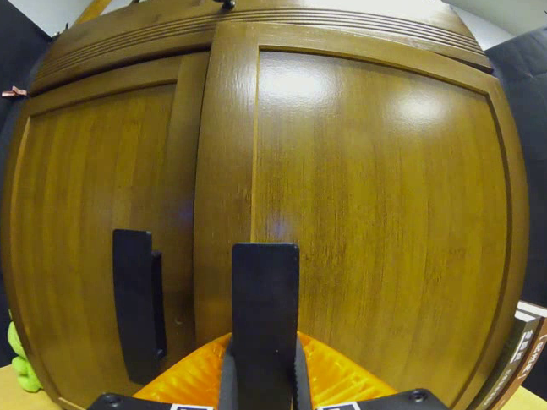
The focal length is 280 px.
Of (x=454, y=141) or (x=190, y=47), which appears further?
(x=190, y=47)

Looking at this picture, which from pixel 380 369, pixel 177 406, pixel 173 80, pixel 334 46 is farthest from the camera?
pixel 173 80

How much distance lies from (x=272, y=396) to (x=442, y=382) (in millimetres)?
167

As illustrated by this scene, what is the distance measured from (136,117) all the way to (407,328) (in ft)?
0.945

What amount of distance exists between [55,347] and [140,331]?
172 millimetres

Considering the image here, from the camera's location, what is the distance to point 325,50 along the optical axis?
0.175 m

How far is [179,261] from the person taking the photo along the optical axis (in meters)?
0.191

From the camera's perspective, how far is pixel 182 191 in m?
0.196

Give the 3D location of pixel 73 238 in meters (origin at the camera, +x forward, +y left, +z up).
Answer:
(0.198, 0.183, -0.034)

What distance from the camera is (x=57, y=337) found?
18.9 centimetres

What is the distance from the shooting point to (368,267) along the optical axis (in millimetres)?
164

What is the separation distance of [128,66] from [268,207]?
223 mm

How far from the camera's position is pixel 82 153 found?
205 millimetres

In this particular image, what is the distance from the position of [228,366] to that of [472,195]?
0.204 metres

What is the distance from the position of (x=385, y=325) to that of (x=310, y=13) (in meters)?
0.317

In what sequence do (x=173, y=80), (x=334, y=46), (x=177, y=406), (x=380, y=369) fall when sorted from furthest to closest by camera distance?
(x=173, y=80), (x=334, y=46), (x=380, y=369), (x=177, y=406)

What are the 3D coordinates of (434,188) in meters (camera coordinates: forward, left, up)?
(0.168, -0.114, 0.014)

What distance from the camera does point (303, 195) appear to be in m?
0.169

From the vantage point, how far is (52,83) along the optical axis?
8.46 inches

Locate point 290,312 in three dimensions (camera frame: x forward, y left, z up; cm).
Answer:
(10.9, -0.8, -5.3)

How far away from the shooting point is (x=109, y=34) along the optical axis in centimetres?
22.1

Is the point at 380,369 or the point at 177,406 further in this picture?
the point at 380,369

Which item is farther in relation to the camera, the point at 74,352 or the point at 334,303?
the point at 74,352
